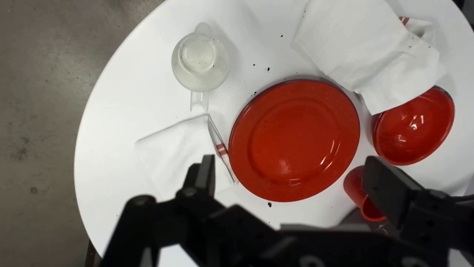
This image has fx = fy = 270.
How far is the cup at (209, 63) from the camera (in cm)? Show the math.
Physical size: about 8.3 cm
Endpoints: (177, 79), (228, 55)
Size in pixels = sqrt((228 - 177)^2 + (79 - 55)^2) = 56 px
Distance = focal length * physical size / size in pixels = 270 * 8.3 / 56 = 40.0 cm
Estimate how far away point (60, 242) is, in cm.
140.9
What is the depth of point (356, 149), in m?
0.533
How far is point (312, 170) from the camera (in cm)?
55.7
